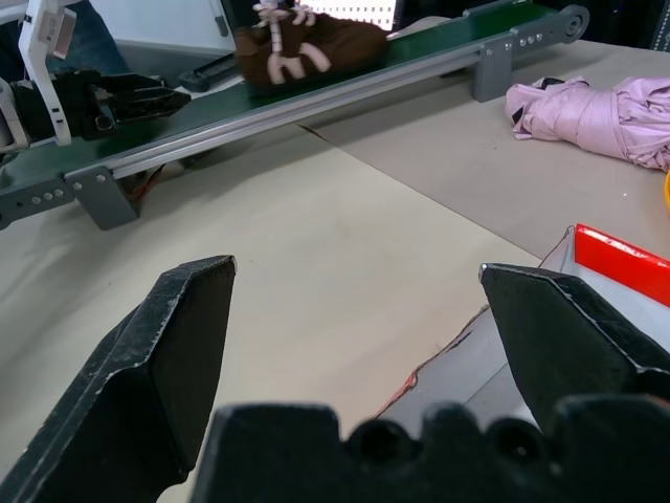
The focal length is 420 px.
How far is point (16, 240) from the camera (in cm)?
46.2
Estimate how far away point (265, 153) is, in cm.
49.8
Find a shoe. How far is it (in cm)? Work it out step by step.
Position in the image: (298, 47)
Edges: (237, 49), (386, 49)
Span in the image = 386 - 237 = 149 px
Actual span ≈ 15.3 cm
Distance from the camera = focal length × actual span / span in the image = 420 × 15.3 / 149 = 43.1 cm
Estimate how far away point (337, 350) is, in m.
0.28
